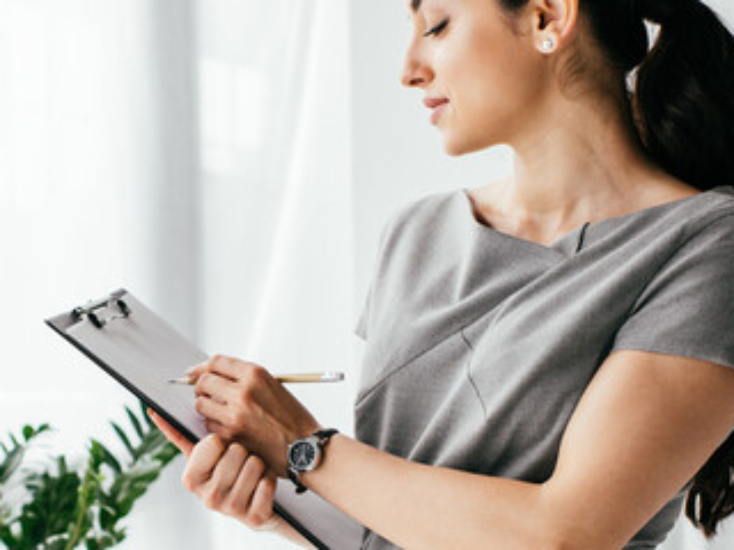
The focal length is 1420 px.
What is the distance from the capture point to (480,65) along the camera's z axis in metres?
1.24

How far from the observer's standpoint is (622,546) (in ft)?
3.86

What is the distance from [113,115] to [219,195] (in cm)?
50

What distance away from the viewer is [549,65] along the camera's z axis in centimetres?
125

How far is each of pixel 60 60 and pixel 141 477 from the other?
90 centimetres

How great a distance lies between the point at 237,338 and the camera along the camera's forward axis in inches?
126

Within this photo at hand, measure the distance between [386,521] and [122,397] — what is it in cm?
154

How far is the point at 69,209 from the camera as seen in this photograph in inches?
97.8

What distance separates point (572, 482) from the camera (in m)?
1.12

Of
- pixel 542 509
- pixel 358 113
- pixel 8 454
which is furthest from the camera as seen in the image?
pixel 358 113

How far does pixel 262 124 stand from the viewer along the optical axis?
10.7 feet

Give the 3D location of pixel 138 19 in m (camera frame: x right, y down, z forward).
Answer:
(-0.45, -0.50, 2.75)

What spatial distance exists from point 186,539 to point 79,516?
3.66ft

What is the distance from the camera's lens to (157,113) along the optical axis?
279 cm

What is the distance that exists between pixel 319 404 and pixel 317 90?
765 mm

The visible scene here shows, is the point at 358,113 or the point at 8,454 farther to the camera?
the point at 358,113

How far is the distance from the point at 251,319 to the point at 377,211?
50cm

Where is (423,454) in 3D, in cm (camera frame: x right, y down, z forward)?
(5, 16, 128)

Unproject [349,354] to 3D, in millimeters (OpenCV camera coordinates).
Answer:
(-42, 190, 3432)

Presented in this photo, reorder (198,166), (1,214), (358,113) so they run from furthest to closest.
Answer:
(358,113)
(198,166)
(1,214)

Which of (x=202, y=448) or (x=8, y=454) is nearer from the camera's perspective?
(x=202, y=448)

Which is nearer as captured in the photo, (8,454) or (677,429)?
(677,429)

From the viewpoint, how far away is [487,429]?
4.03 ft
